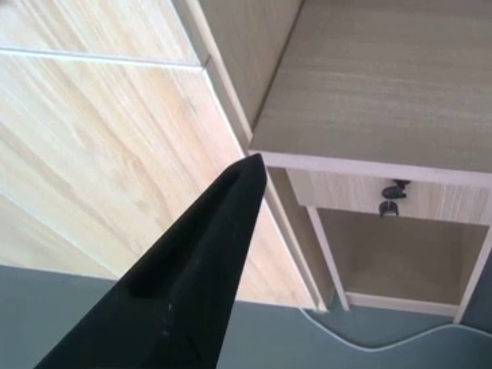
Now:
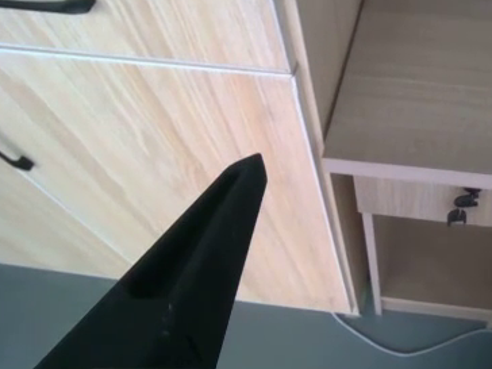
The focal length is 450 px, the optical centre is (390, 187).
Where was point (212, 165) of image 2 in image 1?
[148, 158]
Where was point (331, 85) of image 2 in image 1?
[264, 79]
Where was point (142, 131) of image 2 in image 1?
[74, 125]
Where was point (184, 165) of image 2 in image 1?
[122, 159]
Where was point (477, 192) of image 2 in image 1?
[406, 184]
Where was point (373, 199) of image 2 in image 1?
[310, 192]
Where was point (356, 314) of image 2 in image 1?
[322, 309]
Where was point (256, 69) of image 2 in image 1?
[168, 62]
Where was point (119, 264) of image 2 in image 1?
[81, 258]
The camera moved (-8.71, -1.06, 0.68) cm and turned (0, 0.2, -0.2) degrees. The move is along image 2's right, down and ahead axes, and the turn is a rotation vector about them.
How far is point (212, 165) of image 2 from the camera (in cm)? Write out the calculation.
Same point in image 1: (148, 158)
Lens distortion: small
Without the rotation = (148, 158) rotated by (0, -0.2, 0.2) degrees = (146, 157)
Shift in x = 146 - 212 = -66 px
Pixels from centre = 146 - 390 = -244 px
Depth = (focal length × move right - pixels from centre × move ahead) / shift = (450 × (-8.71) - (-244) × 0.68) / (-66) = (-3919.5 - (-165.92)) / (-66) = -3753.58 / (-66) = 56.9 cm
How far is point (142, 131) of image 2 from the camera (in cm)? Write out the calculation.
Same point in image 1: (74, 125)
Lens distortion: small
Without the rotation = (74, 125) rotated by (0, -0.2, 0.2) degrees = (72, 124)
Shift in x = 72 - 142 = -70 px
Pixels from centre = 72 - 390 = -318 px
Depth = (focal length × move right - pixels from centre × move ahead) / shift = (450 × (-8.71) - (-318) × 0.68) / (-70) = (-3919.5 - (-216.24)) / (-70) = -3703.26 / (-70) = 52.9 cm
